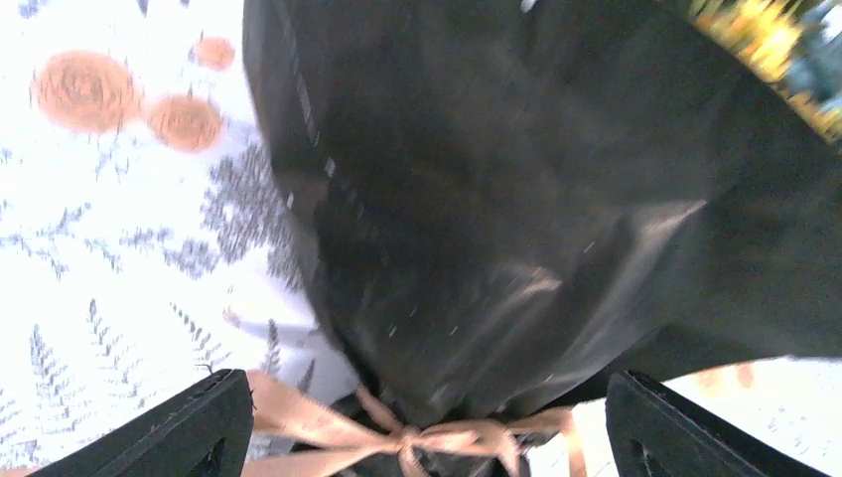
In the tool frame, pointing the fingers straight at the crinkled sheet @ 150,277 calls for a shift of 12 cm to the left and 2 cm down.
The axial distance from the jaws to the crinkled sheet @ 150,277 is 9 cm.
